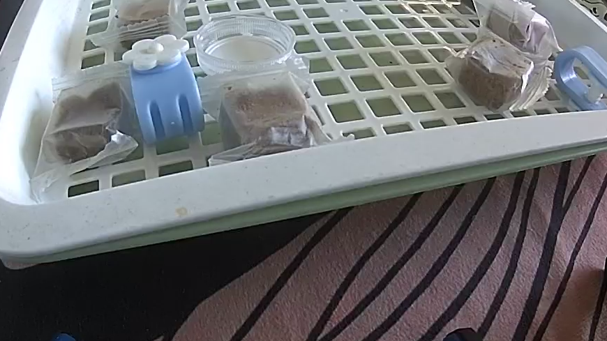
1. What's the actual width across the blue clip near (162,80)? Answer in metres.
approximately 0.020 meters
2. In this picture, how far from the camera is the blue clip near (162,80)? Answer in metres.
approximately 0.127 meters
